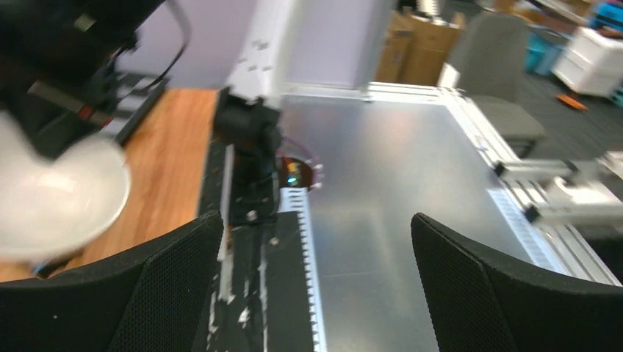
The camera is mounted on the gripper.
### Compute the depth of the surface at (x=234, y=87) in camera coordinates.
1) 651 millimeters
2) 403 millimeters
2

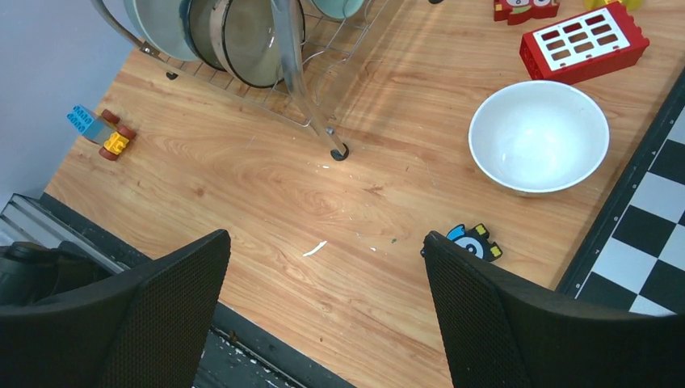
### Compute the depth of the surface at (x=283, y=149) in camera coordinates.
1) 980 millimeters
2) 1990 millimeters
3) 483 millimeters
3

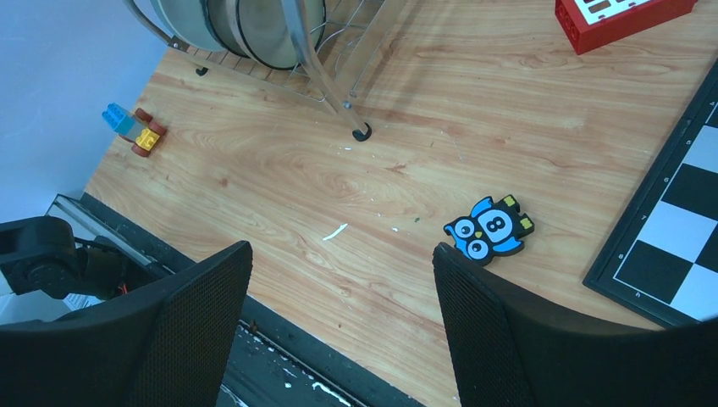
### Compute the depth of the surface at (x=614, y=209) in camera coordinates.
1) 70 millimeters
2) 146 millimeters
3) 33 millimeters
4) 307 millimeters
4

